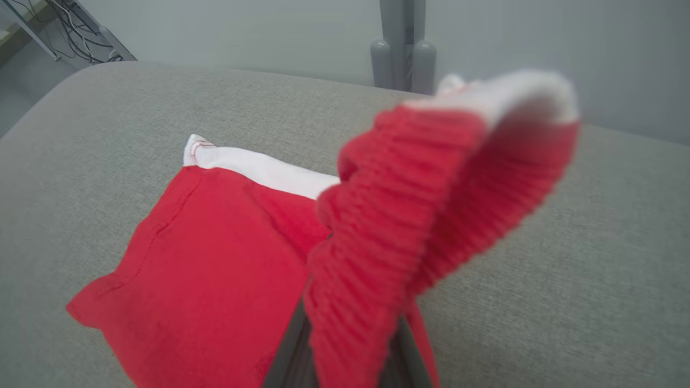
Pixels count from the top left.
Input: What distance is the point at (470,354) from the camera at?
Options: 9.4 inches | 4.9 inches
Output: 4.9 inches
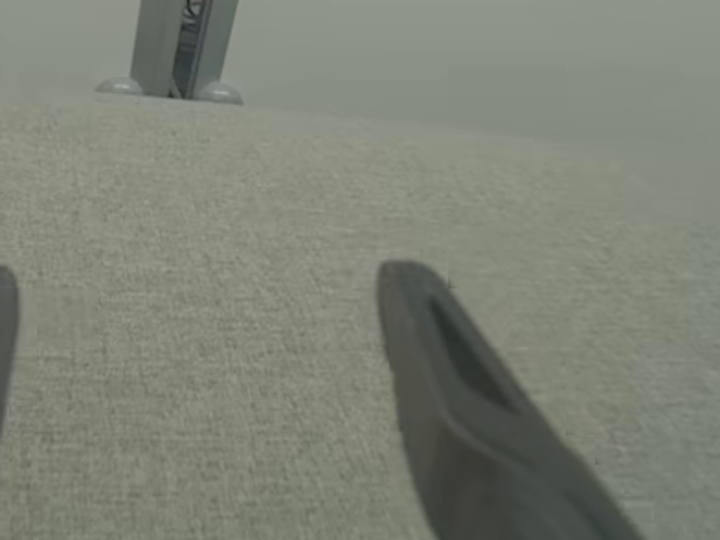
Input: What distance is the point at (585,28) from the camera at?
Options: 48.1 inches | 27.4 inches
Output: 27.4 inches
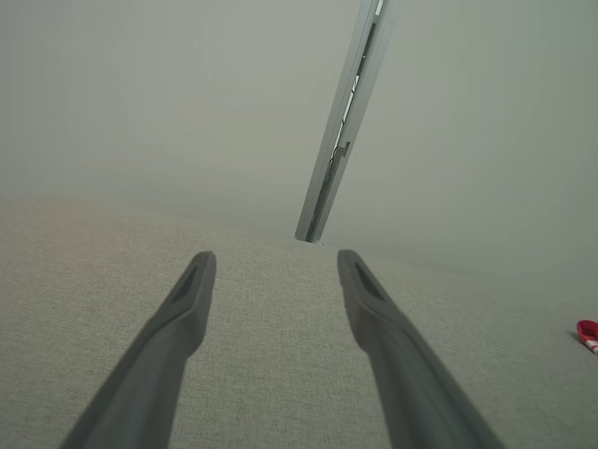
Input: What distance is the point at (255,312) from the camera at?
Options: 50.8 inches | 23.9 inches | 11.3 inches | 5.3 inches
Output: 11.3 inches
